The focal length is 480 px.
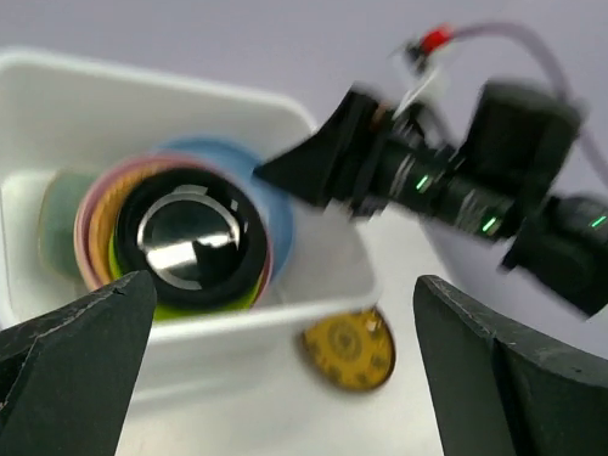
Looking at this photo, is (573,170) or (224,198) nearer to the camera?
(224,198)

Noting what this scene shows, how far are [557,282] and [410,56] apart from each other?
0.21 metres

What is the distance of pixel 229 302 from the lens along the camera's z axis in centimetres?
46.3

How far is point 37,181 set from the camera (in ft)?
1.67

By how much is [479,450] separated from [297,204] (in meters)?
0.50

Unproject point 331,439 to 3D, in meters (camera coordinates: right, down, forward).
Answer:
(0.032, 0.246, 0.553)

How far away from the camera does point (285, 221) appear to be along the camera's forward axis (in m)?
0.58

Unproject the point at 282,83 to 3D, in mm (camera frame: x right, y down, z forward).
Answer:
(-34, -230, 759)

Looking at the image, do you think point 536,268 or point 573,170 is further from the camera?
point 573,170

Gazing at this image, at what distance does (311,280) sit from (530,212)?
11.06 inches

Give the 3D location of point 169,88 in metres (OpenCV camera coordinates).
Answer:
(-0.139, -0.145, 0.491)

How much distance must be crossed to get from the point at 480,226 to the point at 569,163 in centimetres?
49.1

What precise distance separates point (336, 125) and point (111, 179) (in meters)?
0.24

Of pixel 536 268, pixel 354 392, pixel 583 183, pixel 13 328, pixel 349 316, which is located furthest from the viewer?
pixel 583 183

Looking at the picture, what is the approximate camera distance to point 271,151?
0.61 metres

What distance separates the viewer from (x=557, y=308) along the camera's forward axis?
769 millimetres

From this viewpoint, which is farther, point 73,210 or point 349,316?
point 349,316

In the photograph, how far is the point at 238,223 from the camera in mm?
502

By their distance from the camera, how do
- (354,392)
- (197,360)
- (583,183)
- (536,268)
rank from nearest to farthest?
1. (536,268)
2. (197,360)
3. (354,392)
4. (583,183)

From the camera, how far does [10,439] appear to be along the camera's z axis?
7.9 centimetres

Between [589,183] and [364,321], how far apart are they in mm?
406

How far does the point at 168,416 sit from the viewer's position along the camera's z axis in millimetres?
472

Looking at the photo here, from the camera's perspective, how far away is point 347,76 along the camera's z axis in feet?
2.64
